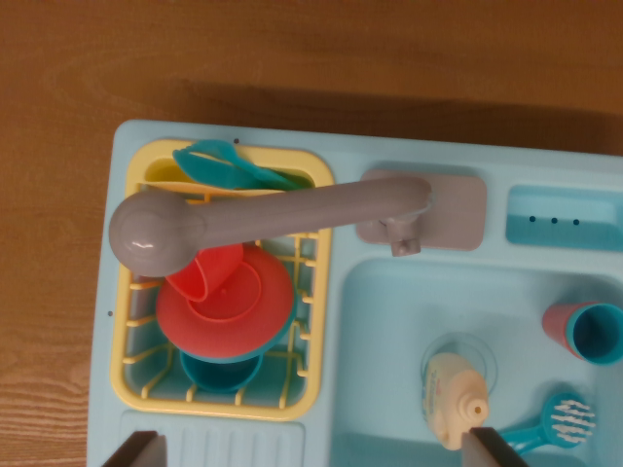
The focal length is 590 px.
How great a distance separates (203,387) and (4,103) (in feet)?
1.035

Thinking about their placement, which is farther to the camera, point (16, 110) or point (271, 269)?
point (16, 110)

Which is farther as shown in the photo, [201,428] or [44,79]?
[44,79]

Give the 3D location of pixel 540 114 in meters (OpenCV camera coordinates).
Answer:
(0.191, -0.107, 0.510)

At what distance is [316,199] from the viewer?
0.239m

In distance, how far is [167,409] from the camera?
1.315 ft

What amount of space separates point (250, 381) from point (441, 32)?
330 mm

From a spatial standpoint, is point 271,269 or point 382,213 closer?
point 382,213

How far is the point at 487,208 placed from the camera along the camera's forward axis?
405 millimetres

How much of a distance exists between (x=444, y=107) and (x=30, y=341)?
1.348 ft

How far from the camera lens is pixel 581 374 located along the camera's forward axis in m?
0.464

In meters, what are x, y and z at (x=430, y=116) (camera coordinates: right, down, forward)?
(0.099, -0.106, 0.512)

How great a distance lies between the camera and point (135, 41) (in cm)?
52.4

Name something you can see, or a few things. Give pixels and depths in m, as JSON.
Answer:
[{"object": "cream plastic detergent bottle", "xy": [453, 400], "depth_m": 0.388}, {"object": "pale blue plastic sink", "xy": [389, 321], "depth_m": 0.469}]

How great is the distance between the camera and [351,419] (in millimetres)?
469

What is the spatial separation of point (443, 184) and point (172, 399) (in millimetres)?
232

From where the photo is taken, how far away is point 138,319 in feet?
1.362

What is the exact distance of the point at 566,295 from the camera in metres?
0.466
